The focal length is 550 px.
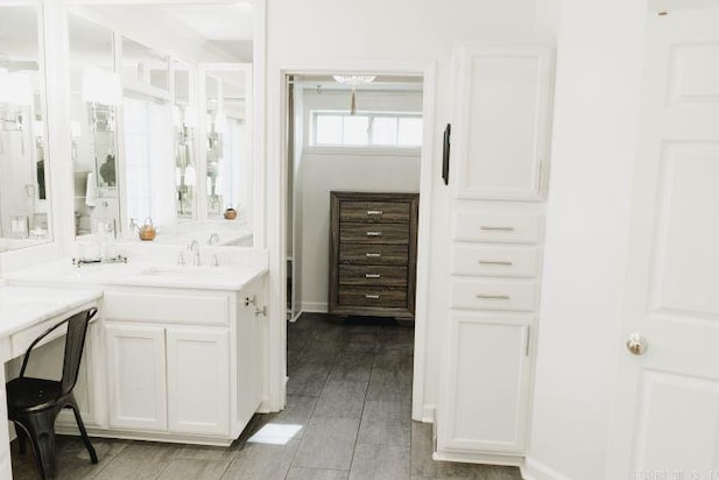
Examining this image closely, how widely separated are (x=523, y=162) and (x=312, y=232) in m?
3.23

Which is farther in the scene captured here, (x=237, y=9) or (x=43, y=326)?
(x=237, y=9)

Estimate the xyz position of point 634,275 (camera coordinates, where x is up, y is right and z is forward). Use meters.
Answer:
(-0.12, 0.96, 1.91)

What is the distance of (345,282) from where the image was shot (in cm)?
521

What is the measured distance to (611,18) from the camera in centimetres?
224

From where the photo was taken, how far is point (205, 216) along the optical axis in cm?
341

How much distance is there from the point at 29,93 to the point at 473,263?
2.60m

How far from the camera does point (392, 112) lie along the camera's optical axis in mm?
5537

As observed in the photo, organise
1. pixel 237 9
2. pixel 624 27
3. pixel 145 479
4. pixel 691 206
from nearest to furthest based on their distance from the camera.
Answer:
pixel 691 206, pixel 624 27, pixel 145 479, pixel 237 9

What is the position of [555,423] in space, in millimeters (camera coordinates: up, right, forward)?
(-864, 922, 2566)

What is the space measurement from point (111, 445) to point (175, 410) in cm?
42

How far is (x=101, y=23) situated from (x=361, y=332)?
3197 mm

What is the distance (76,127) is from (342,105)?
2.81 m

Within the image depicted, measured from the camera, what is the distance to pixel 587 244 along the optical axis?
238 centimetres

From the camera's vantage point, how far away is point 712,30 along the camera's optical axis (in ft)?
5.70

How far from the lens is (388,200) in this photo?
5.09 meters

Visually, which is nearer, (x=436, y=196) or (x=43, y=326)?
(x=43, y=326)

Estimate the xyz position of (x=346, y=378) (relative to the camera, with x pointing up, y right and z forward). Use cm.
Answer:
(-100, -9, 394)

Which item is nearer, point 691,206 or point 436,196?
point 691,206

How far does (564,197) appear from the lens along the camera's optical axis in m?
2.50

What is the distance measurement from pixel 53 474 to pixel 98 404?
44 centimetres

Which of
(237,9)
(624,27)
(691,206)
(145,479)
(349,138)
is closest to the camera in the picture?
(691,206)

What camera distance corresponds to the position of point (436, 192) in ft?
10.4
